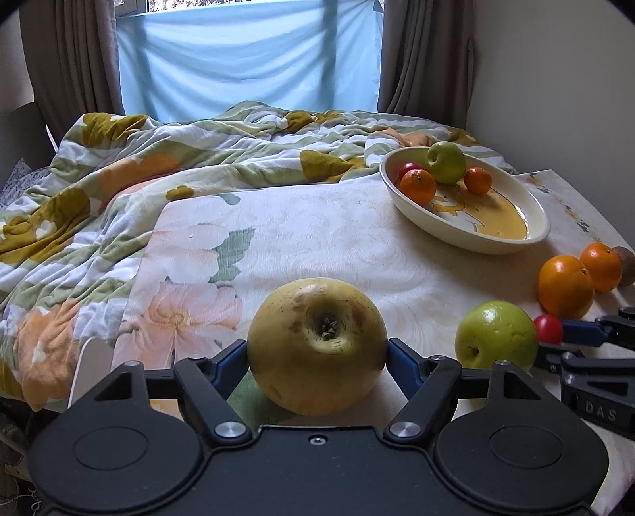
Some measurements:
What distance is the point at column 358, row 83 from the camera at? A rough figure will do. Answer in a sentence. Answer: The z-distance from the camera to the point at column 358, row 83 is 127 centimetres.
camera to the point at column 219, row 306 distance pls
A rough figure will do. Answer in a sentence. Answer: The distance from the camera to the point at column 219, row 306 is 20 centimetres.
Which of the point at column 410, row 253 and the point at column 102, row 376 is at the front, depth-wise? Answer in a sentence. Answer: Comparing the point at column 410, row 253 and the point at column 102, row 376, the smaller distance from the camera belongs to the point at column 102, row 376.
